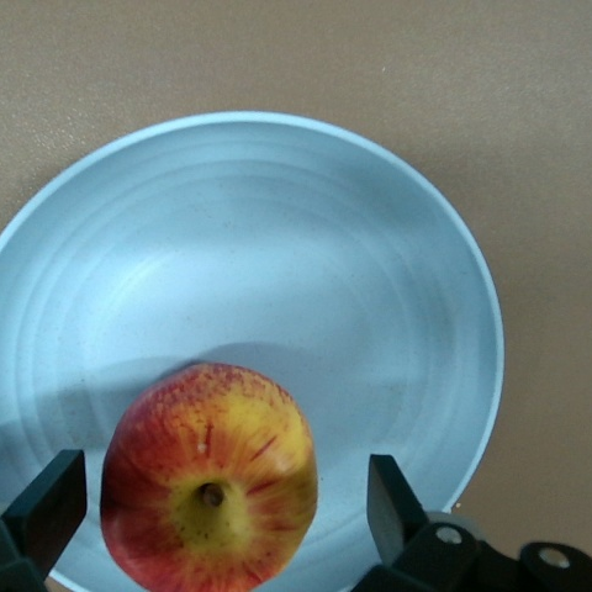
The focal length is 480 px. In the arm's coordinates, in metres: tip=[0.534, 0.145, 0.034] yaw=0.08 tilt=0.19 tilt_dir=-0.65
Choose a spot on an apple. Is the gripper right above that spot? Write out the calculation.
Apple: pixel (209, 484)
Spot straight below the gripper: (228, 482)
Offset right in the image ~ -0.007 m
Offset up in the image ~ 0.013 m
Image right, in the arm's axes = (cos(yaw), sin(yaw)) = (cos(0.08), sin(0.08)) = (0.997, 0.080)
Image up, in the arm's axes = (-sin(yaw), cos(yaw)) = (-0.080, 0.997)
Move = offset right * image right + offset up * image up = -0.007 * (0.997, 0.080) + 0.013 * (-0.080, 0.997) = (-0.008, 0.012) m
Goal = tip + move = (0.534, 0.145) + (-0.008, 0.012) = (0.526, 0.157) m
Length of the move = sqrt((-0.008)**2 + 0.012**2) = 0.014 m
Lined up (within 0.02 m)? 0.014 < 0.02, so yes
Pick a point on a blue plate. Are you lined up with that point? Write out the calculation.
Blue plate: pixel (269, 243)
Spot straight below the gripper: (228, 482)
Offset right in the image ~ 0.021 m
Offset up in the image ~ 0.079 m
Image right, in the arm's axes = (cos(yaw), sin(yaw)) = (cos(0.08), sin(0.08)) = (0.997, 0.080)
Image up, in the arm's axes = (-sin(yaw), cos(yaw)) = (-0.080, 0.997)
Move = offset right * image right + offset up * image up = 0.021 * (0.997, 0.080) + 0.079 * (-0.080, 0.997) = (0.015, 0.080) m
Goal = tip + move = (0.534, 0.145) + (0.015, 0.080) = (0.549, 0.225) m
Length of the move = sqrt(0.015**2 + 0.080**2) = 0.081 m
Lined up (within 0.02 m)? 0.081 >= 0.02, so no
